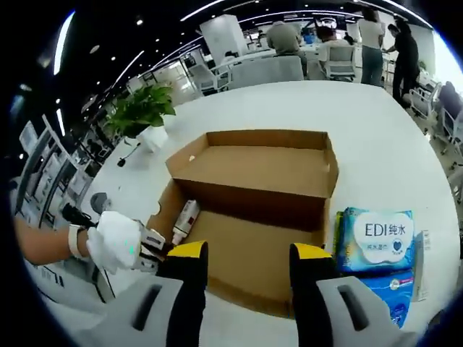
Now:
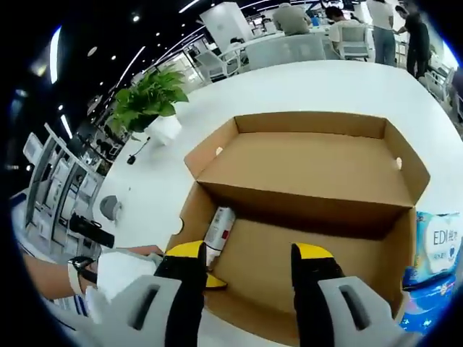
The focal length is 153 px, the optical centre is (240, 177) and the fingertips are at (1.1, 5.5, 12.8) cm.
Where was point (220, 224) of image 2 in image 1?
[187, 212]
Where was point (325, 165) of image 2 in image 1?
[273, 171]
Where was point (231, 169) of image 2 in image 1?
[200, 171]
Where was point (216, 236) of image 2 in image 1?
[184, 220]
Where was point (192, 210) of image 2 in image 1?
[168, 199]
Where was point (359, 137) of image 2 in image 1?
[304, 149]
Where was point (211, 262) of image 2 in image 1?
[178, 241]
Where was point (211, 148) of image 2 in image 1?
[186, 155]
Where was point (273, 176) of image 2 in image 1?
[229, 178]
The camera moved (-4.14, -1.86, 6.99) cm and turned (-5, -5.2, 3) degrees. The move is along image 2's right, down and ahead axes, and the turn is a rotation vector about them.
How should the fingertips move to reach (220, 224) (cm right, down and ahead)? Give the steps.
Same point in image 1: (187, 212)
Lens distortion: too large to triangulate
Depth by eye ≈ 25.8 cm
Right of the camera ≈ -3.6 cm
Down from the camera ≈ 8.4 cm
Offset = (right, down, depth) − fingertips = (-3.6, 8.4, 25.8) − (1.1, 5.5, 12.8) = (-4.7, 2.9, 13.0) cm
Between the fingers? no
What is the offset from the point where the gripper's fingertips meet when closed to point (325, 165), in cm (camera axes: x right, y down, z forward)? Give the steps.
Same point in image 1: (273, 171)
Lens distortion: too large to triangulate
Depth by eye ≈ 18.2 cm
Right of the camera ≈ 11.4 cm
Down from the camera ≈ -1.5 cm
Offset = (right, down, depth) − fingertips = (11.4, -1.5, 18.2) − (1.1, 5.5, 12.8) = (10.3, -7.0, 5.4) cm
Between the fingers? no
